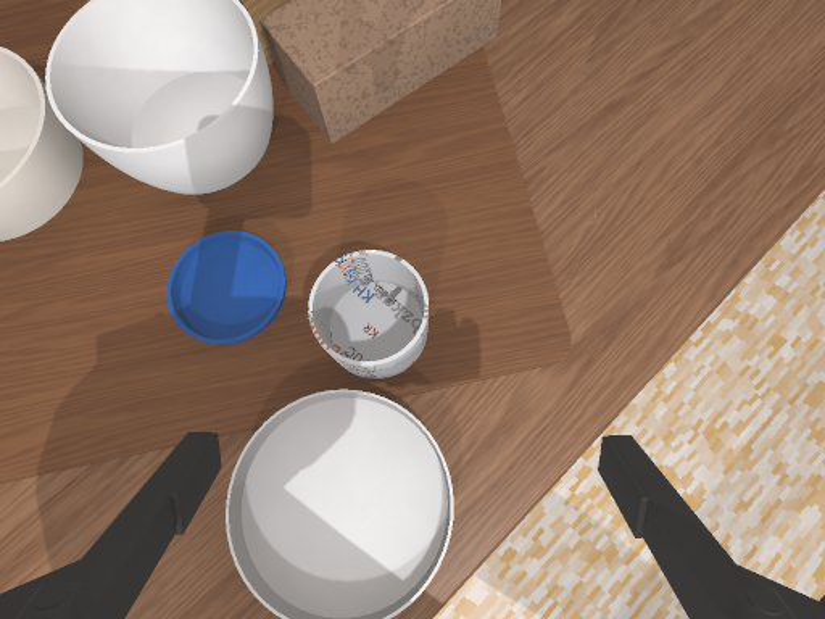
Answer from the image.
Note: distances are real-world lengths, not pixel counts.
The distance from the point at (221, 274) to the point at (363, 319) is 8.8 centimeters.
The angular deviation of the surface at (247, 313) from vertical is 90 degrees.
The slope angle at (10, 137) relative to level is 0 degrees.
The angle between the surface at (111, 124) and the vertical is 15 degrees.
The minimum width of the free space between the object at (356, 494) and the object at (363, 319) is 0.9 centimeters.
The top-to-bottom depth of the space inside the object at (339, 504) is 1.5 centimeters.
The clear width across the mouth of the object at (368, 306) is 5.4 centimeters.
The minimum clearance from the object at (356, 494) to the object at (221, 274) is 4.6 centimeters.
